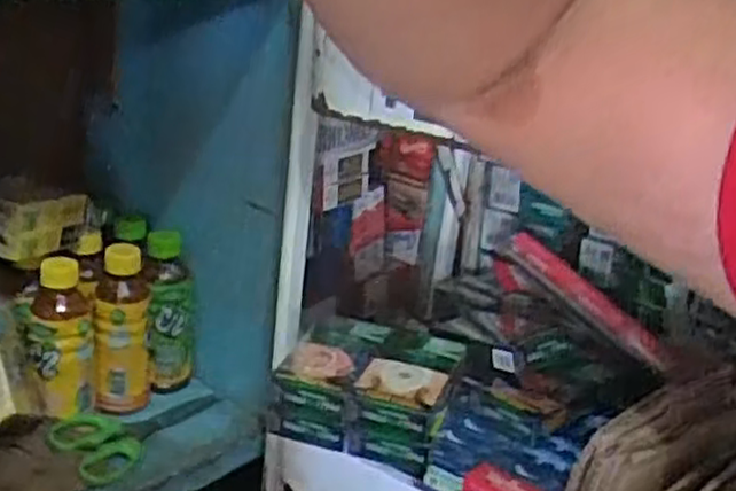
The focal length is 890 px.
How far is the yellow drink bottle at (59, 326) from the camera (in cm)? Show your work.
Edges: (59, 255), (59, 417)
True size ~ 13.5 cm
Apparent size = 417 - 255 = 162 px
Distance from the camera = focal length * true size / apparent size = 890 * 13.5 / 162 = 74.2 cm
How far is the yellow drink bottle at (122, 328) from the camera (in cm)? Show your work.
Edges: (122, 243), (122, 414)
True size ~ 15.0 cm
Apparent size = 414 - 243 = 171 px
Distance from the camera = focal length * true size / apparent size = 890 * 15.0 / 171 = 78.1 cm
